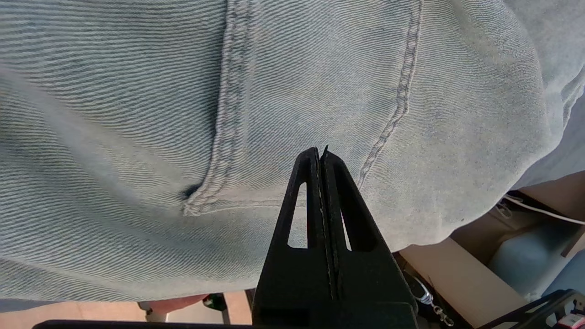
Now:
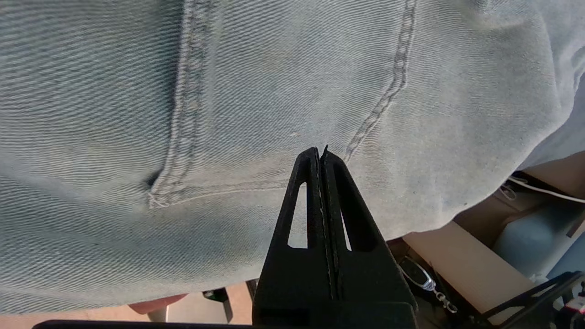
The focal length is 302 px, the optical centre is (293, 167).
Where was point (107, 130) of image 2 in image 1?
[163, 150]
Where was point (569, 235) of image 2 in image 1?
[563, 254]
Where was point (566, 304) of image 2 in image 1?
[558, 321]
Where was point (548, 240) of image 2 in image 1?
[543, 259]
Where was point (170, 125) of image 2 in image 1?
[212, 150]
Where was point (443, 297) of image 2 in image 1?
[440, 310]
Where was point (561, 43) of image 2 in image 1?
[547, 79]
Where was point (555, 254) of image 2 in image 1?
[552, 273]
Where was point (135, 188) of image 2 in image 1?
[174, 197]
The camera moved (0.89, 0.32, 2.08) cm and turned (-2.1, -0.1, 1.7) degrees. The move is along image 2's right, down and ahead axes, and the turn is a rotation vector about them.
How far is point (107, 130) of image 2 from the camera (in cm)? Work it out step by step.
Same point in image 1: (163, 150)
Lens distortion: small
With the camera's turn undone = (163, 150) rotated by (2.1, 0.1, -1.7) degrees = (163, 143)
Disparity in x = 163 - 107 = 56 px
Pixels from centre = 163 - 293 = -130 px
Depth = (focal length * move right - pixels from centre * move ahead) / disparity = (302 * 0.89 - (-130) * 2.08) / 56 = (268.78 - (-270.4)) / 56 = 539.18 / 56 = 9.6 cm
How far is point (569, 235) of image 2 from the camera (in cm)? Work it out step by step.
Same point in image 1: (563, 254)
Lens distortion: small
With the camera's turn undone = (563, 254) rotated by (2.1, 0.1, -1.7) degrees = (564, 234)
Disparity in x = 564 - 569 = -5 px, too small to triangulate
Depth ~ 101.8 cm
